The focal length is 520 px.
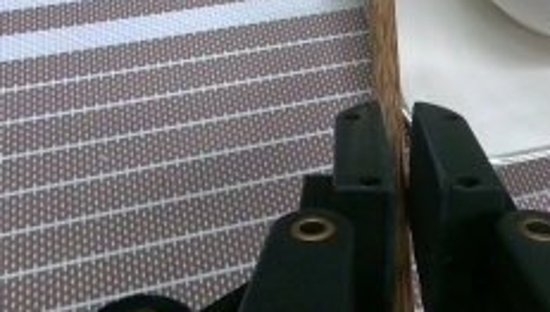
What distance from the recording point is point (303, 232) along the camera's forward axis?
0.075 metres

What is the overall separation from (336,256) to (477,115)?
0.127m

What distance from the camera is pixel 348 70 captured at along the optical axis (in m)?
0.186

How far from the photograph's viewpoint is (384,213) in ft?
0.256

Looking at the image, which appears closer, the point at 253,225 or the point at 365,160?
the point at 365,160

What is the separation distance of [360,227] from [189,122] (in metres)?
0.111

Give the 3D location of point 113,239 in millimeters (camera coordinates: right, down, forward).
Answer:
(-48, 25, 164)

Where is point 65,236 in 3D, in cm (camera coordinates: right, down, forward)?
(-6.1, 2.4, 16.5)

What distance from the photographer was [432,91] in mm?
180

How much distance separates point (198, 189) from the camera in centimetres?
17.0

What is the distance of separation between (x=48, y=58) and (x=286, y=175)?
0.310 feet

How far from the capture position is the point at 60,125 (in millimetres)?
181

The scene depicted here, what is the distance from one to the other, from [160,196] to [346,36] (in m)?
0.088

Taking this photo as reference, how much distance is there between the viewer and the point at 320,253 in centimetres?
6.8

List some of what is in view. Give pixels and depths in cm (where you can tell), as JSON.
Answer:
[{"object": "brown wooden chopstick", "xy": [382, 25]}, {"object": "striped placemat", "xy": [105, 84], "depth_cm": 18.7}]

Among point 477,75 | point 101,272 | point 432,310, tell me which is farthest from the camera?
point 477,75

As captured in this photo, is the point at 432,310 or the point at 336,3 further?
the point at 336,3

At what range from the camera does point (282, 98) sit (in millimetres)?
182
